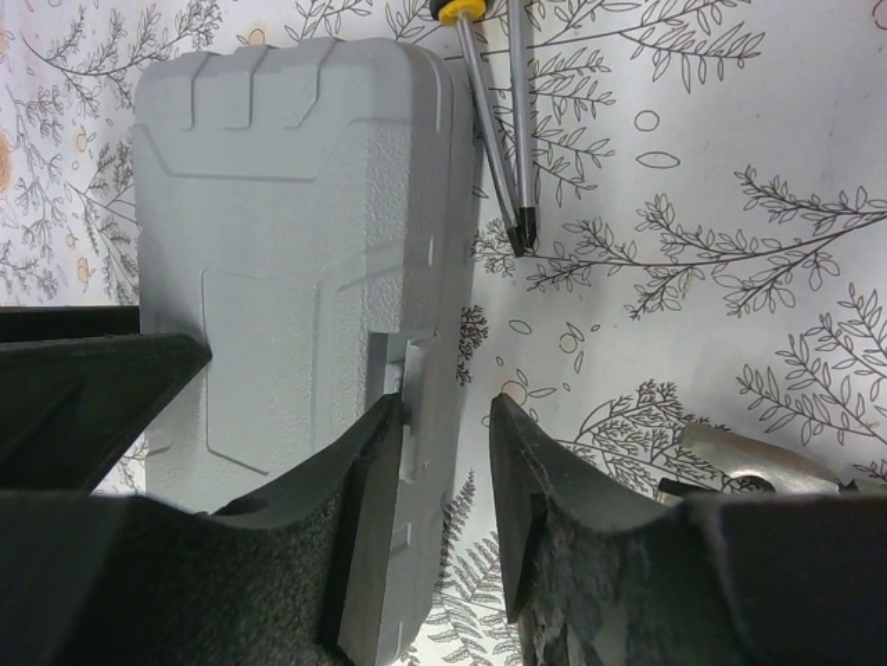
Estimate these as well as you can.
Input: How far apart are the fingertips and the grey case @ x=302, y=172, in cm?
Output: Distance is 7.5 centimeters.
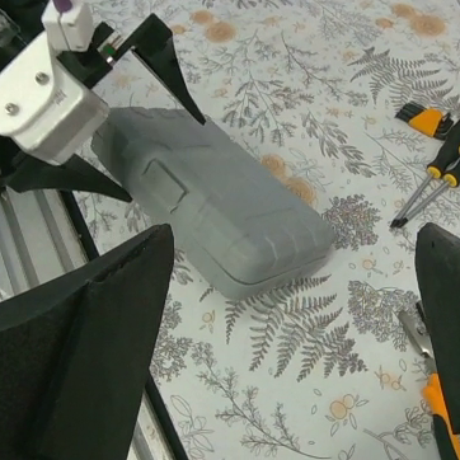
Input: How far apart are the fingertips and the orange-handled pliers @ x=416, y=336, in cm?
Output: Distance is 27.3 centimeters.
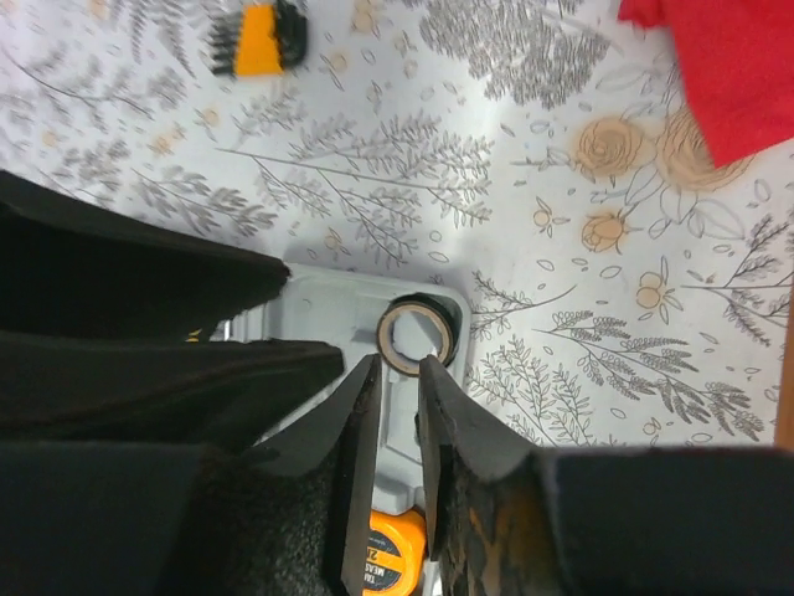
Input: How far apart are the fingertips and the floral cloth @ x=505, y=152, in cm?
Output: Distance is 14.3 centimeters.
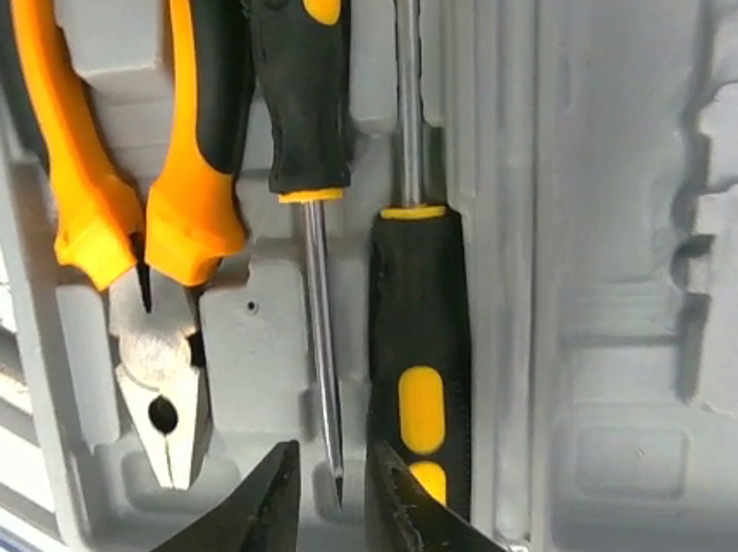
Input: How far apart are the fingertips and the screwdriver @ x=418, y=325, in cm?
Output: Distance is 3.5 centimeters.
